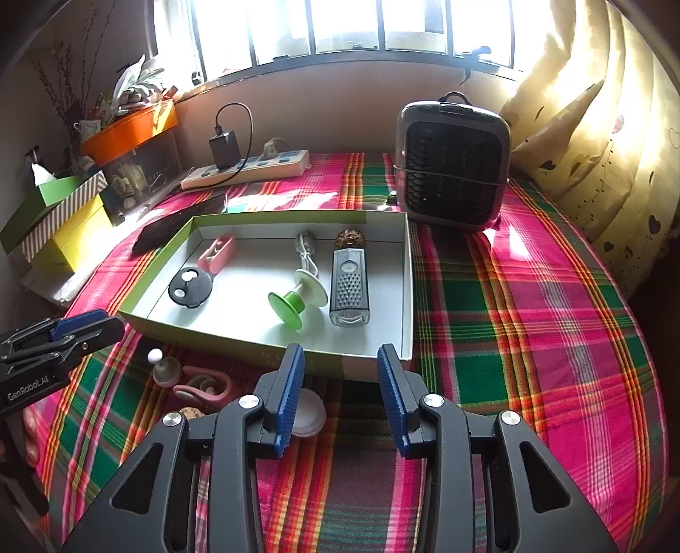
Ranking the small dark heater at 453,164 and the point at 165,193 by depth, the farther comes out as the point at 165,193.
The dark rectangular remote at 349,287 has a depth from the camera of 7.3 in.
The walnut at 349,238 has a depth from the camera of 8.8 in.
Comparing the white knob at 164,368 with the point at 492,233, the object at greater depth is the point at 492,233.
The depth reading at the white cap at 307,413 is 5.2 in.
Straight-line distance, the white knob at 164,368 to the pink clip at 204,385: 1.5 in.
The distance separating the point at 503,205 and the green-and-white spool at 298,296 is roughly 12.4 in.
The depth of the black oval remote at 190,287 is 8.3 in.
